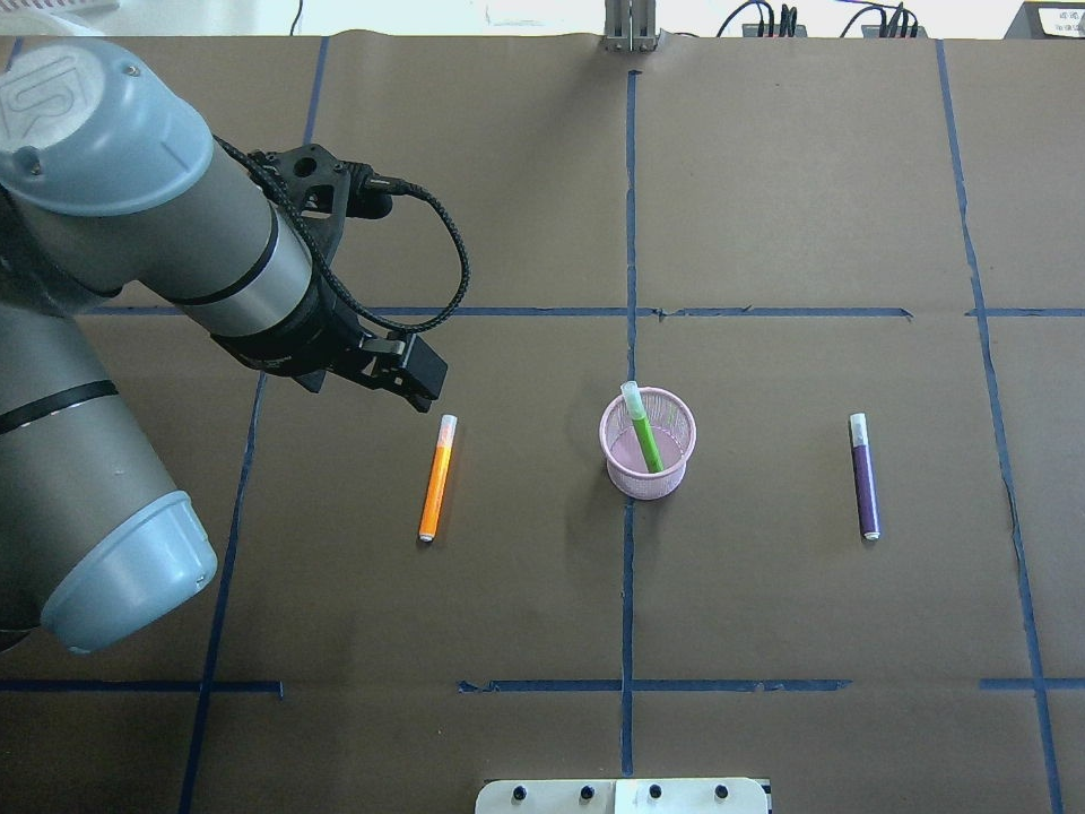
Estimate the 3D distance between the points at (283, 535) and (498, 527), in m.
0.217
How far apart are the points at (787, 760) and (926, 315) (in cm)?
49.9
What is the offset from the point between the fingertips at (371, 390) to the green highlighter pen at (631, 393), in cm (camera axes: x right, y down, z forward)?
20.1, 0.1, 13.5
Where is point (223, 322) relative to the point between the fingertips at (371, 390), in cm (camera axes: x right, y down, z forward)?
-1.3, -3.3, -19.1
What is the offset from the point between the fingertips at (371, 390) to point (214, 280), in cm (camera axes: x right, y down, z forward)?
0.0, -5.0, -22.4
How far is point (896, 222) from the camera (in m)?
0.941
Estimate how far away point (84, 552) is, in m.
0.347
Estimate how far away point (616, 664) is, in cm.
76.3
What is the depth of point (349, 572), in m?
0.791
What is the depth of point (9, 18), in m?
1.150
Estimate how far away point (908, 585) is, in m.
0.793
